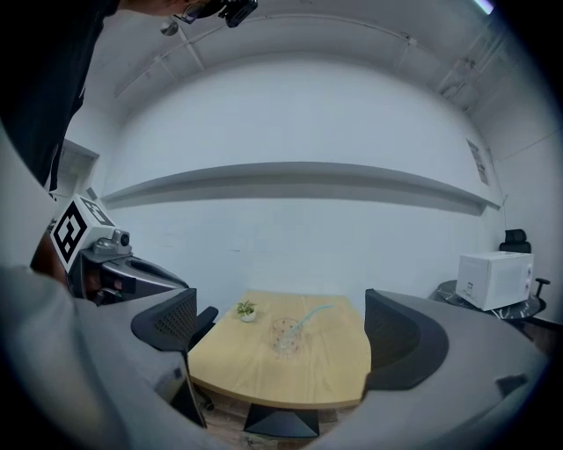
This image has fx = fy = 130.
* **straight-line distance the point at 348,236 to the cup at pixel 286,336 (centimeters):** 64
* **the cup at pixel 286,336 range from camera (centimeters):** 31
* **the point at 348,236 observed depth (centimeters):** 76
